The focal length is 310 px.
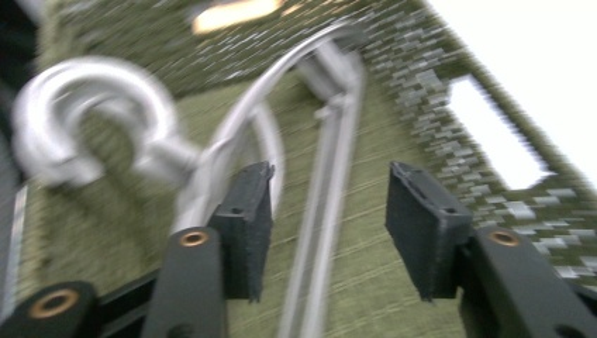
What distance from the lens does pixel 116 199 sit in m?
0.217

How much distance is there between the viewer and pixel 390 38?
270mm

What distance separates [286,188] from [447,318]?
15.6 centimetres

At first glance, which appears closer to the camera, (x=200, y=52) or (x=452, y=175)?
(x=452, y=175)

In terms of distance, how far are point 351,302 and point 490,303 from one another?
18.1 cm

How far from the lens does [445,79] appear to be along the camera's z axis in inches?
8.50

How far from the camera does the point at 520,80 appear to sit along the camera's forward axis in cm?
32.9

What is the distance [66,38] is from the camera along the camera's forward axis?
0.699 feet

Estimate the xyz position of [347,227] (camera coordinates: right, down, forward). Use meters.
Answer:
(0.039, 0.048, 0.251)

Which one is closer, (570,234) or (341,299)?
(570,234)

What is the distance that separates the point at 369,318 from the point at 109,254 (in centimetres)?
18.0

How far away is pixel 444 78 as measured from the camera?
21.6 cm

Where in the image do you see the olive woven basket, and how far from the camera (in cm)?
(393, 85), 28.8 cm

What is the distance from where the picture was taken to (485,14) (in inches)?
15.05

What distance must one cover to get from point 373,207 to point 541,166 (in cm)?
12.1

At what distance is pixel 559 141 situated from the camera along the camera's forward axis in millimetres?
293

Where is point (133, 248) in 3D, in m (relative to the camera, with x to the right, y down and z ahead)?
(-0.121, 0.058, 0.221)

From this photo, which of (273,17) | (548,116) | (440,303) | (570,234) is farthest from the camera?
(548,116)
